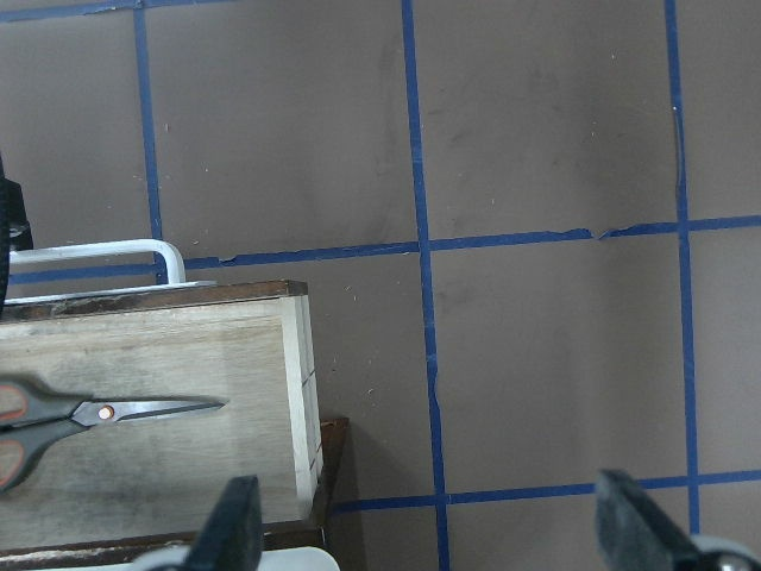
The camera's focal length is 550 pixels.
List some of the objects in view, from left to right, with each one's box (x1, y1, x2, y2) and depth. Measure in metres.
scissors: [0, 379, 225, 494]; 0.354 m
wooden drawer box: [0, 282, 322, 550]; 0.358 m

